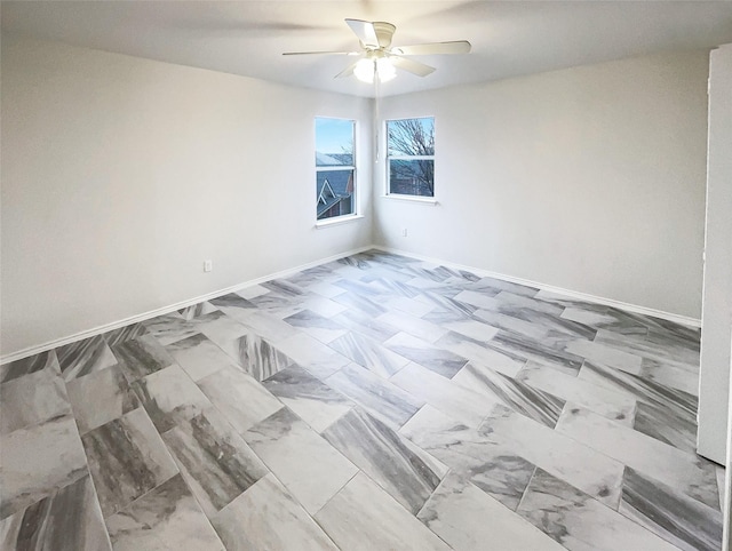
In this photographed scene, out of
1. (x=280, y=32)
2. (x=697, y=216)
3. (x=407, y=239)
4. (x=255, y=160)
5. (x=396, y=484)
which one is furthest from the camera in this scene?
(x=407, y=239)

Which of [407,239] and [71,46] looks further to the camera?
[407,239]

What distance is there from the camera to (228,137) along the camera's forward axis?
157 inches

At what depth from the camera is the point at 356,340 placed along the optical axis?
10.5ft

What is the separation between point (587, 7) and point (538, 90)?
1.73m

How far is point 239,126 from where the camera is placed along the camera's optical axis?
13.3 feet

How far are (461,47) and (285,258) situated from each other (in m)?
3.17

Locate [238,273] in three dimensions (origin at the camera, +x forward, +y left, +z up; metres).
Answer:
(4.36, 1.48, 0.02)

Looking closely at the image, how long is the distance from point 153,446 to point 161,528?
0.54 metres

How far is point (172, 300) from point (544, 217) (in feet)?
13.3

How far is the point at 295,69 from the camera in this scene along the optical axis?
3.70 m

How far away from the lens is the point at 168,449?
6.49 feet

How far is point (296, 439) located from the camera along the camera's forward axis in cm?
206

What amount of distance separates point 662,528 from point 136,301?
13.2 ft

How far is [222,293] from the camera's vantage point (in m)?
4.20

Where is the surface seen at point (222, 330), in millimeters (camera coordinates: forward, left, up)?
(3340, 1275, -493)

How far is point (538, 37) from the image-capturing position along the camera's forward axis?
2.81 meters

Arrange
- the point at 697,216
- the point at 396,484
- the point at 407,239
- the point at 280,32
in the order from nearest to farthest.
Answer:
the point at 396,484
the point at 280,32
the point at 697,216
the point at 407,239

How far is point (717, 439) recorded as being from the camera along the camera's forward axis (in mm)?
1817

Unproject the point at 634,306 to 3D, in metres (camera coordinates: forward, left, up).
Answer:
(3.68, -2.62, -0.31)

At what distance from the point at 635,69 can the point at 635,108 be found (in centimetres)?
33

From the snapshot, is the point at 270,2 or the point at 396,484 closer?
the point at 396,484

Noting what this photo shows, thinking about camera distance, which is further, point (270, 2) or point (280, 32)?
point (280, 32)
